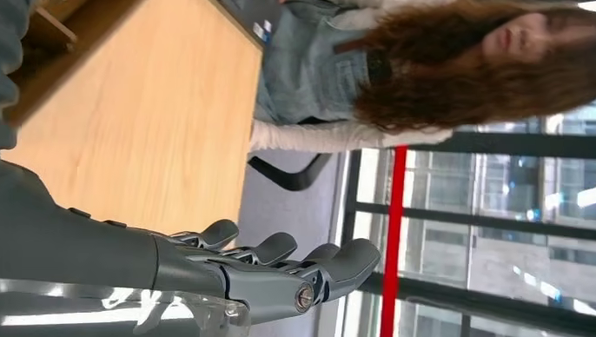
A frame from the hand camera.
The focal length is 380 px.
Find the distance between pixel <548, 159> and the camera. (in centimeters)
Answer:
239.1 cm.
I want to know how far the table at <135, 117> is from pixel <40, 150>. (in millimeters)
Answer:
112 mm.
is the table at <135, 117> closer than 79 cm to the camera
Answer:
Yes.
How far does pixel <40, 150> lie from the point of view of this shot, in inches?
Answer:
12.5 in.
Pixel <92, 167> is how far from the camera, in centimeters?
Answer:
36.5 cm.
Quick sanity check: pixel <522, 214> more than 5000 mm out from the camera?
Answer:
No.
